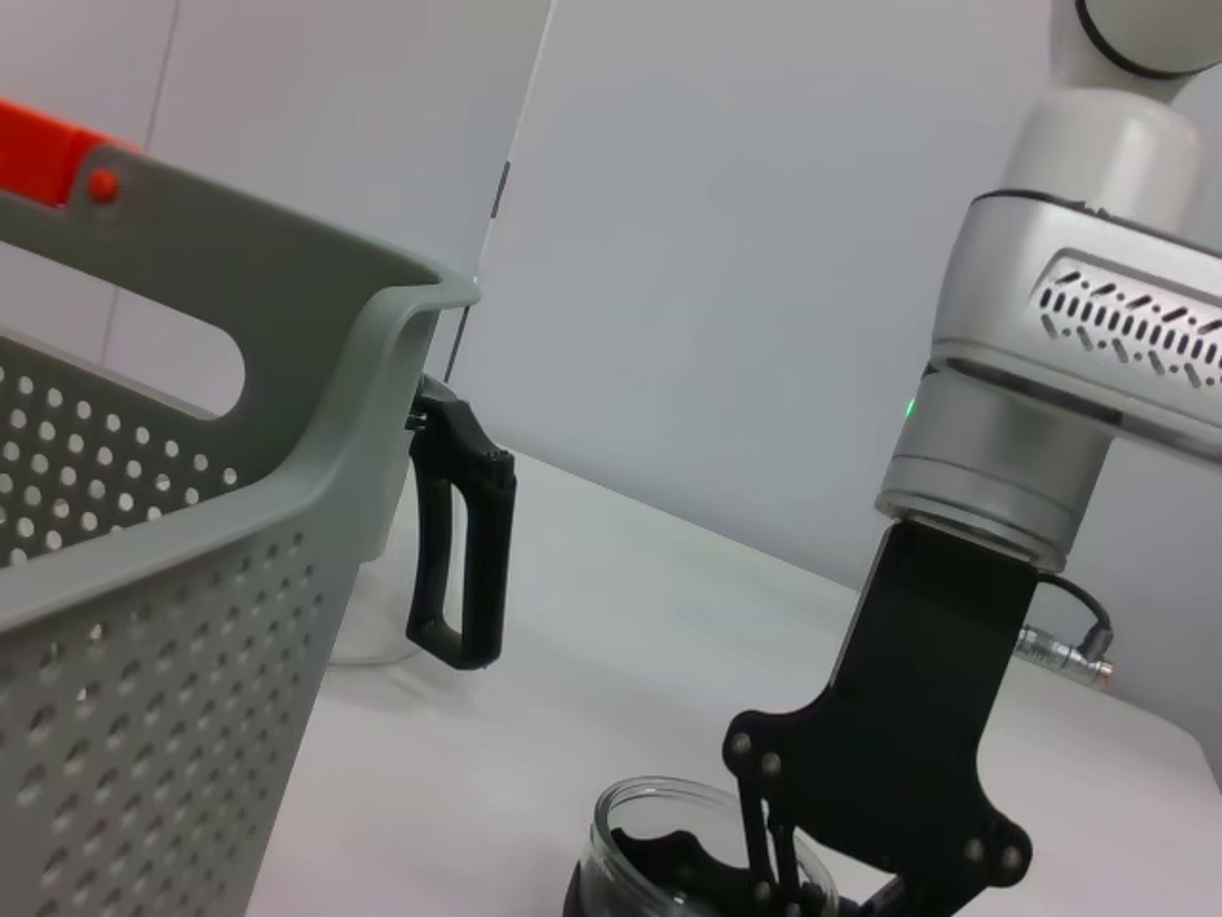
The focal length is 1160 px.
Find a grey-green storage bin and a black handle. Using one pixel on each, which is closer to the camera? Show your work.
Grey-green storage bin: pixel (167, 640), depth ≈ 19.7 cm
Black handle: pixel (451, 449), depth ≈ 46.2 cm
Depths: 19.7 < 46.2
Closer to the camera: grey-green storage bin
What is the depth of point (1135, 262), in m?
0.302
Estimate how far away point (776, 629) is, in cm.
69.8
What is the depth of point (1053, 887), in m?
0.507
